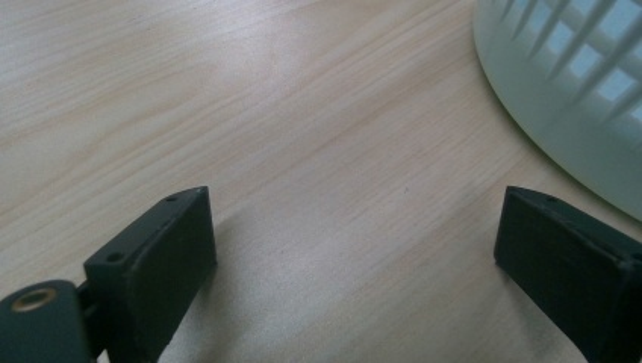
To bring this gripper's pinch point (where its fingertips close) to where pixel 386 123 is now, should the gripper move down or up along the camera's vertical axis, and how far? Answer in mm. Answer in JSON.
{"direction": "up", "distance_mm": 29}

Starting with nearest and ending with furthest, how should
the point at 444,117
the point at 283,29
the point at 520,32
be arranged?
the point at 520,32
the point at 444,117
the point at 283,29

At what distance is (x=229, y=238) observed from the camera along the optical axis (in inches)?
4.26

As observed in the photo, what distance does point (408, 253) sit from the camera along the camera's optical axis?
10.7 centimetres

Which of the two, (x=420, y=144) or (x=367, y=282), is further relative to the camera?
(x=420, y=144)

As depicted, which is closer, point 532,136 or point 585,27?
point 585,27

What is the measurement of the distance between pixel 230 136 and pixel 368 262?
0.069 m

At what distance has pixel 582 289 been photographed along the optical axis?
0.211ft

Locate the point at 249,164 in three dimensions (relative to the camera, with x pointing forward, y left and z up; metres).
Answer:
(0.120, 0.026, 0.006)

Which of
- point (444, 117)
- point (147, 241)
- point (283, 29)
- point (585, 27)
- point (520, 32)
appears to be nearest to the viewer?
point (147, 241)

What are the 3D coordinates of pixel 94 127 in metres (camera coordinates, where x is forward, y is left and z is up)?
(0.126, 0.087, 0.021)

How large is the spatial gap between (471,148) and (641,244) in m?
0.069

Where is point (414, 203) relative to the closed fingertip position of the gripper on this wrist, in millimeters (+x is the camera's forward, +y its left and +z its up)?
(2, -22, -1)

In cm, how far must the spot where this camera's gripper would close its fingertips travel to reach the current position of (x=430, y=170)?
3.3

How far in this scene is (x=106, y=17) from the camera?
154 millimetres

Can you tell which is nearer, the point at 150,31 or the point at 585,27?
the point at 585,27

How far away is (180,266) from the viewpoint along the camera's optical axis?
7.4 cm

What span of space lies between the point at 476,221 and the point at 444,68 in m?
0.071

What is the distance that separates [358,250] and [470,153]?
0.058 meters

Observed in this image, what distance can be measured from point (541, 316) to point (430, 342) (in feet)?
0.117

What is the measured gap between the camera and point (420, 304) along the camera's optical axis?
100 mm

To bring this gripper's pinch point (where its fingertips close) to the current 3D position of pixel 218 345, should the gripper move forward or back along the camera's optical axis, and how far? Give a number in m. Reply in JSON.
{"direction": "back", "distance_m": 0.018}

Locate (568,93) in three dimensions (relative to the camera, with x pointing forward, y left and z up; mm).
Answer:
(97, -75, 26)

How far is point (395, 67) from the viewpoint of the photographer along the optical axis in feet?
0.470

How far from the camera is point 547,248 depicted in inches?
2.87

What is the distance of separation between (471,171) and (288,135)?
0.229 feet

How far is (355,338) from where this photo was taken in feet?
0.313
